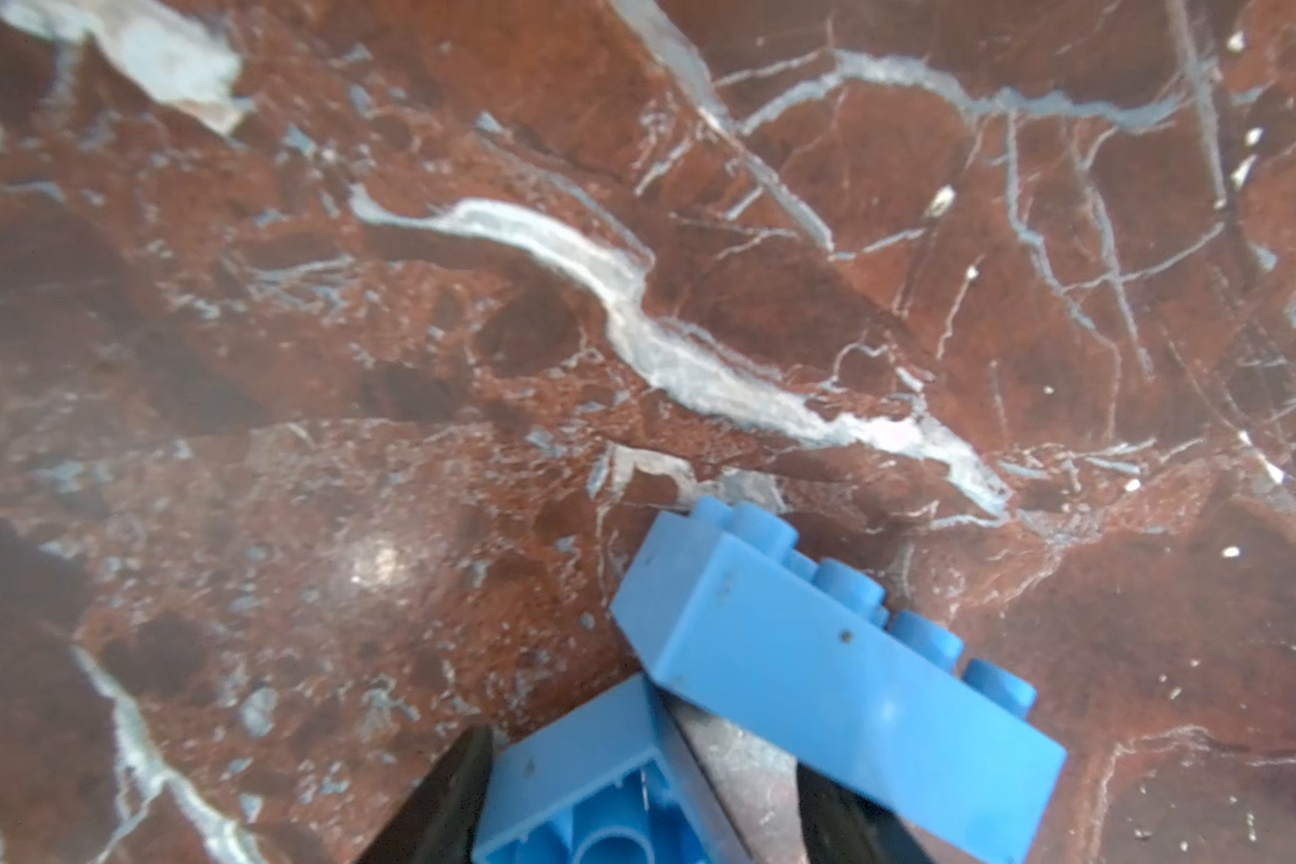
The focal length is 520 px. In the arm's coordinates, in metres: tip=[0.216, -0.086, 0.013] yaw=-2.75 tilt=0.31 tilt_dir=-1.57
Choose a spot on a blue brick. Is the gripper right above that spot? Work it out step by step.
Blue brick: at (593, 842)
Spot straight below the gripper: (637, 761)
Offset right in the picture ≈ -0.008 m
Offset up in the picture ≈ -0.004 m
Picture right, in the arm's axes = (cos(yaw), sin(yaw)) = (cos(-2.75), sin(-2.75)) = (-0.924, -0.382)
Picture up, in the arm's axes = (-sin(yaw), cos(yaw)) = (0.382, -0.924)
Move = offset right × picture right + offset up × picture up = -0.008 × (-0.924, -0.382) + (-0.004) × (0.382, -0.924) = (0.006, 0.007) m
Goal = tip + move = (0.216, -0.086) + (0.006, 0.007) = (0.222, -0.079) m
Distance to move = √(0.006² + 0.007²) = 0.009 m
Lined up (within 0.02 m)? 0.009 < 0.02, so yes
